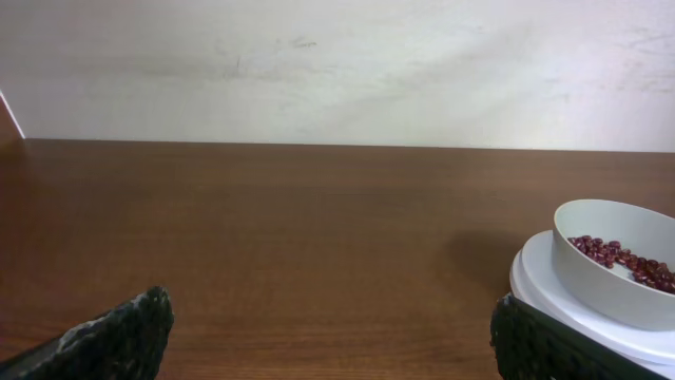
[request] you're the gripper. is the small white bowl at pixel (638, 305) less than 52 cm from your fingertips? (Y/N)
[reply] Y
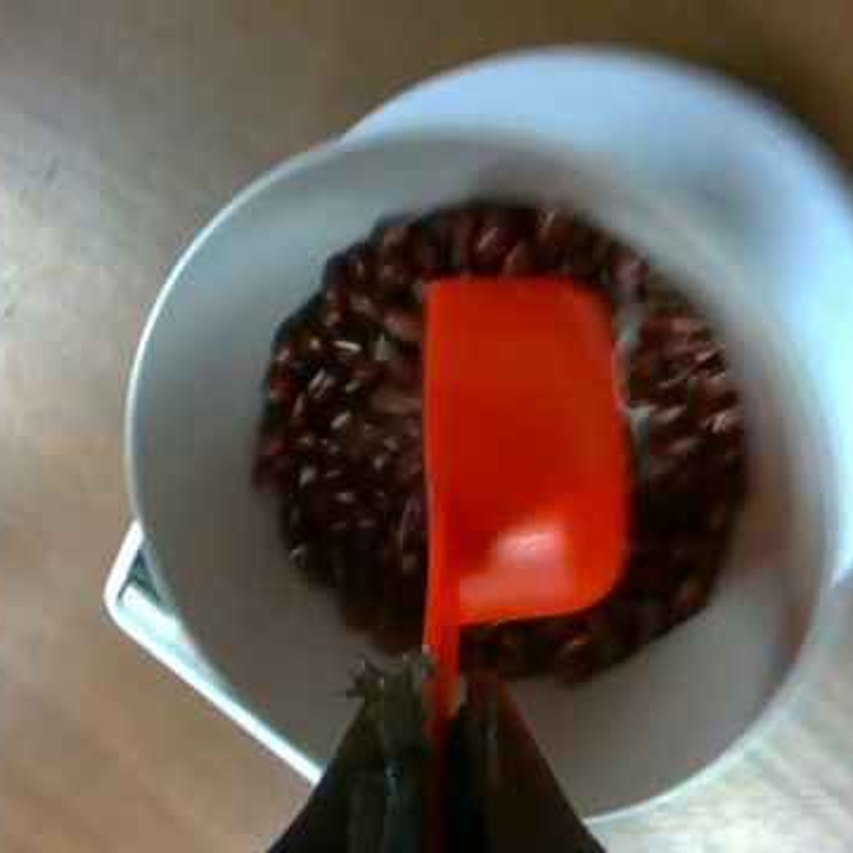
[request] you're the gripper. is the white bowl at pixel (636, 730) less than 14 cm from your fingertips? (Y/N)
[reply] Y
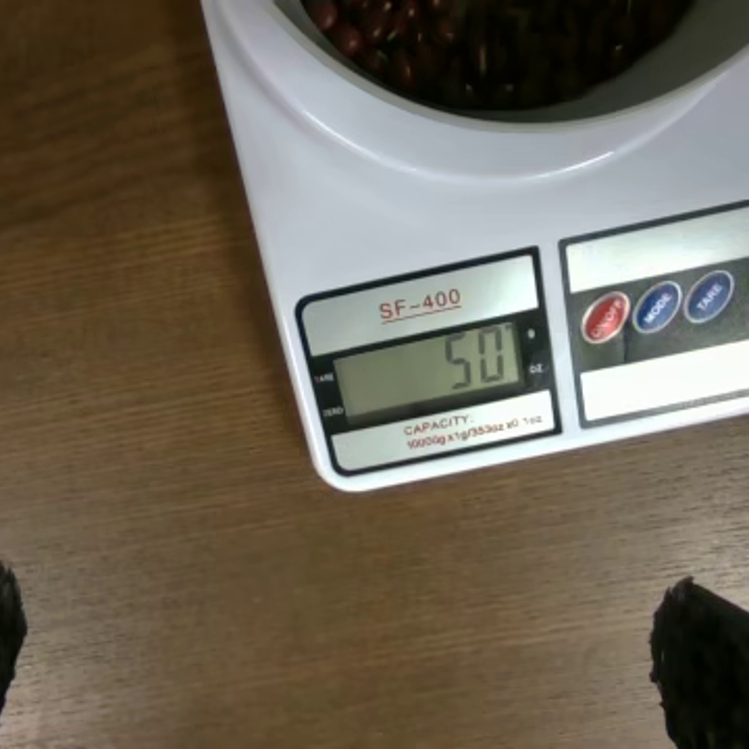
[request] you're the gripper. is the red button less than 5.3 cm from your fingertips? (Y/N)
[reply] N
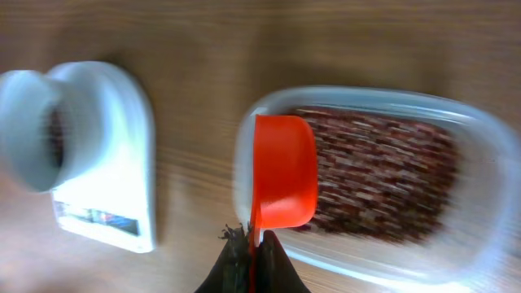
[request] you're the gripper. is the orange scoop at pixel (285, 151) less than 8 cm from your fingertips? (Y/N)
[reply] Y
